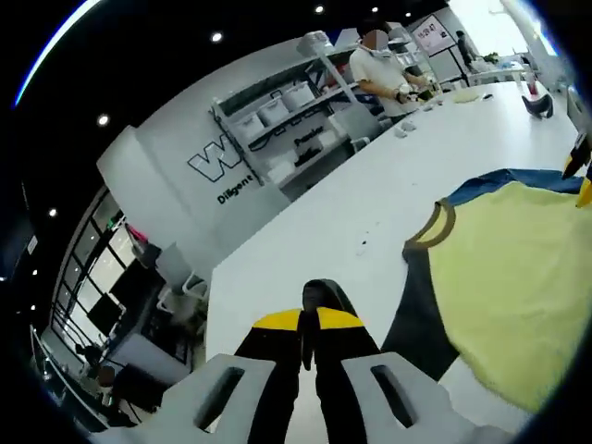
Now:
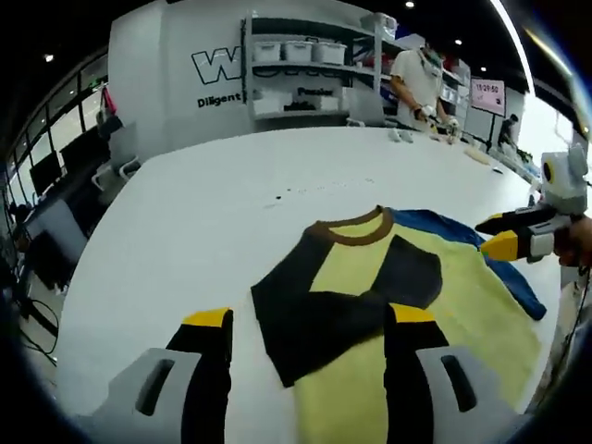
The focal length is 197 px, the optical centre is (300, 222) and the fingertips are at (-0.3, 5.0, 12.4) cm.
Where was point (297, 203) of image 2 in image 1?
[380, 237]
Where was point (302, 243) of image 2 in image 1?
[410, 264]
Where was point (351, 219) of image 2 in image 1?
[426, 225]
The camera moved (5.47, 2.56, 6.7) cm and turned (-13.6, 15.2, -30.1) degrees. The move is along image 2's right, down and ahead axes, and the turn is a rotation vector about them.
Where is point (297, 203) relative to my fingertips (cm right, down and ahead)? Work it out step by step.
Match in image 1: (380, 237)
Lens distortion: too large to triangulate
Depth by eye ≈ 35.4 cm
Right of the camera = (x - centre x) * depth / focal length = (297 - 300) * 35.4 / 197 = -0.5 cm
Down from the camera = (y - centre y) * depth / focal length = (203 - 222) * 35.4 / 197 = -3.4 cm
From the fingertips = (right, down, depth) - fingertips = (-0.5, -3.4, 35.4) - (-0.3, 5.0, 12.4) = (-0.2, -8.4, 23.0) cm
Between the fingers? no
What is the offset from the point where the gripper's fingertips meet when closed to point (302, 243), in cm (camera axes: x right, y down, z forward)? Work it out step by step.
Match in image 1: (410, 264)
Lens distortion: too large to triangulate
Depth by eye ≈ 26.0 cm
Right of the camera = (x - centre x) * depth / focal length = (302 - 300) * 26.0 / 197 = 0.3 cm
Down from the camera = (y - centre y) * depth / focal length = (243 - 222) * 26.0 / 197 = 2.8 cm
From the fingertips = (right, down, depth) - fingertips = (0.3, 2.8, 26.0) - (-0.3, 5.0, 12.4) = (0.6, -2.2, 13.6) cm
Between the fingers? no
